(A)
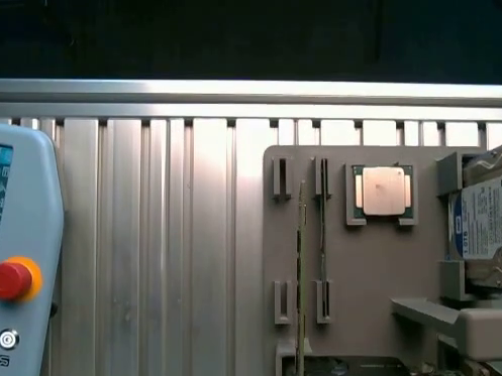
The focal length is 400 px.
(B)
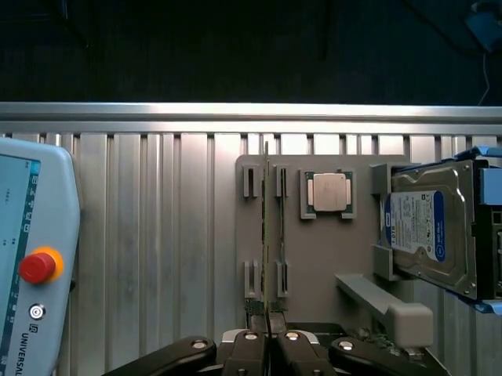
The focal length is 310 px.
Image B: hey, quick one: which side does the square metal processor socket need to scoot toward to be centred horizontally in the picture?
left
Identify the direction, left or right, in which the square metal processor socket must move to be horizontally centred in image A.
left
